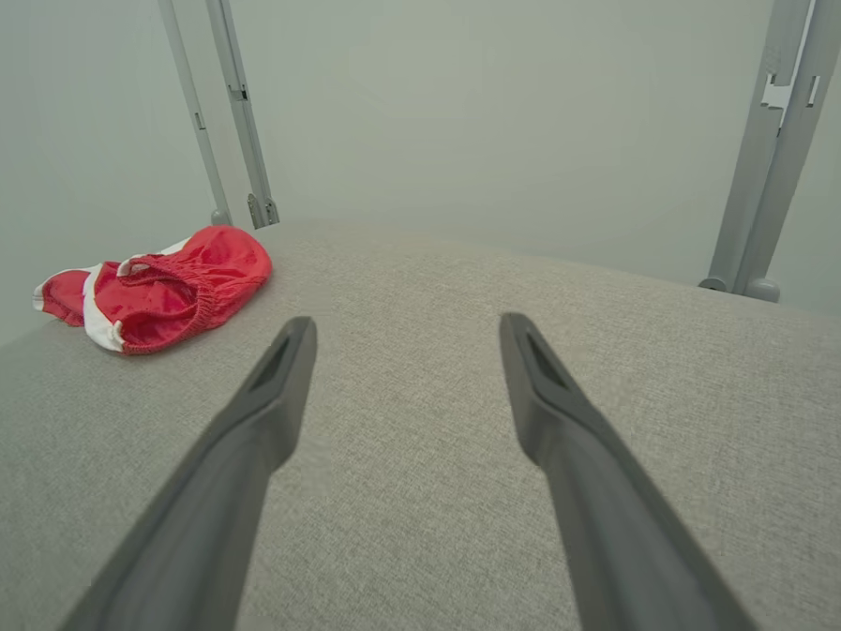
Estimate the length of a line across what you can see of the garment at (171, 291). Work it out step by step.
True size ≈ 20.8 cm
Opposite edges: (68, 323), (270, 262)
Size in pixels = √((270 - 68)² + (323 - 262)²) = 211 px
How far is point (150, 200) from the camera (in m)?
0.99
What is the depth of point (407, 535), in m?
0.22
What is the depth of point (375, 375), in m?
0.32
